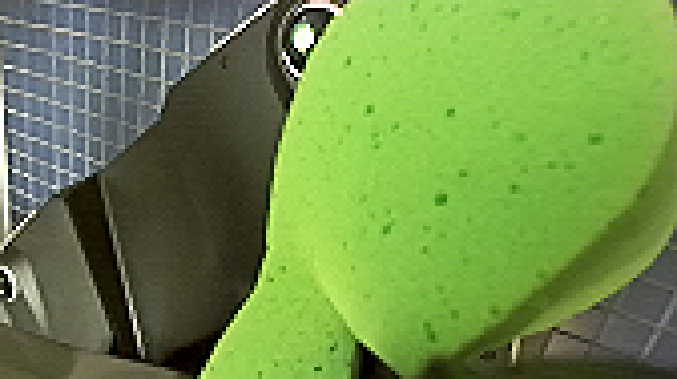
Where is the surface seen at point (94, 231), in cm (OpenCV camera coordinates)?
(-28.3, 4.7, 42.3)

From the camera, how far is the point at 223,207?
0.982 feet

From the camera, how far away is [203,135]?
299 mm

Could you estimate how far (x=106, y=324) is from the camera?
0.396 meters

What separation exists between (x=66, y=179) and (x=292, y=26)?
0.853m

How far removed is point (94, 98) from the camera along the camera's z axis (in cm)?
74.4

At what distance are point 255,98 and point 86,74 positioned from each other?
678 mm

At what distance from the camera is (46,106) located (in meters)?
0.810

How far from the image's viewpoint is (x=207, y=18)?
0.598m

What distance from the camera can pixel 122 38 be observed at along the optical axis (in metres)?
0.682

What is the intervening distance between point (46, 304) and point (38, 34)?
65.1 cm

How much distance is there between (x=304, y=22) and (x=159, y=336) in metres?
0.369

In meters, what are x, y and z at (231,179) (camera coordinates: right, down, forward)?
(-0.080, -0.011, 0.291)

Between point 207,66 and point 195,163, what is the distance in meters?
0.082

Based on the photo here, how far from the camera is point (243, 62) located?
271mm

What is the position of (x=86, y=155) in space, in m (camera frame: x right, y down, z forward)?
(-0.548, -0.085, 0.791)

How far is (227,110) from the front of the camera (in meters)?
0.285

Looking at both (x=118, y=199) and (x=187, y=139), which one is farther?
(x=118, y=199)

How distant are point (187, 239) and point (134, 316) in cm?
13.2

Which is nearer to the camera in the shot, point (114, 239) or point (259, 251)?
point (259, 251)

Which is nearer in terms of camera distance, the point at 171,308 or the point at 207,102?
the point at 207,102
